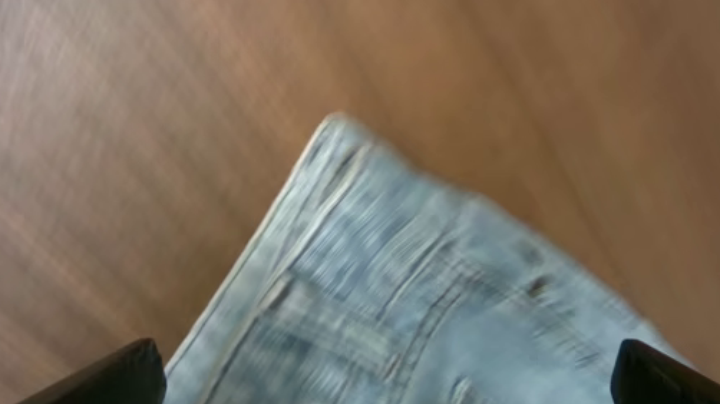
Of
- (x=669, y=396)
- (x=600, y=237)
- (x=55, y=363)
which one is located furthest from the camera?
(x=600, y=237)

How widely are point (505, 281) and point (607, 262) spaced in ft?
0.298

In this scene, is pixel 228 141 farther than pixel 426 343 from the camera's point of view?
No

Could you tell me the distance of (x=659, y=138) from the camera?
320mm

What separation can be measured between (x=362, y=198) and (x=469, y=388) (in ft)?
0.380

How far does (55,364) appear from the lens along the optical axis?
6.16 inches

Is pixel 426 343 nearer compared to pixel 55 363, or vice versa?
pixel 55 363

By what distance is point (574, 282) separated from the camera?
0.275 meters

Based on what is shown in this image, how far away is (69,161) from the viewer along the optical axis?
0.159 m

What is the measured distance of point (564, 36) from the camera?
274 millimetres

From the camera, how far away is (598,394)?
28.3cm

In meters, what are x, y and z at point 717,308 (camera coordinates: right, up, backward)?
(0.291, -0.087, -0.355)

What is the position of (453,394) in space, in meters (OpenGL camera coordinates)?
(0.048, -0.097, -0.231)

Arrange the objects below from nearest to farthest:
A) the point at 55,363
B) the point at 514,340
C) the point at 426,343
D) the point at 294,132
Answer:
the point at 55,363
the point at 294,132
the point at 426,343
the point at 514,340

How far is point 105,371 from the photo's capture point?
0.263 feet

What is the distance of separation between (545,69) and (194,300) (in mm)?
224

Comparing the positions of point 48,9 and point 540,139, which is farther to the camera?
point 540,139

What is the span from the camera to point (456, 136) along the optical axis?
23.5 centimetres

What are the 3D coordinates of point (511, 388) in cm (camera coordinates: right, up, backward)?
(8.3, -10.3, -25.0)

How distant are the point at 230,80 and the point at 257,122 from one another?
1.9 cm

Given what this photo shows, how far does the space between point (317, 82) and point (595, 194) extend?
0.637 feet

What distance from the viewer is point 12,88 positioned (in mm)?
152

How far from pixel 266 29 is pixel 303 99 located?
0.031 metres
